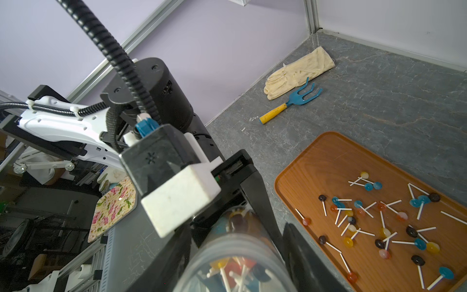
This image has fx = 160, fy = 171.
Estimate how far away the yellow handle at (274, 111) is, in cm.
52.8
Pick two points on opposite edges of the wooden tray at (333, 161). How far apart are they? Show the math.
True size ≈ 20.8 cm
Edges: (349, 266), (405, 172)
Apparent size = √((405 − 349)² + (266 − 172)²) = 109 px
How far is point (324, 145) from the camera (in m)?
0.44
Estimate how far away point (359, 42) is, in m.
0.55
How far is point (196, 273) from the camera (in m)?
0.07
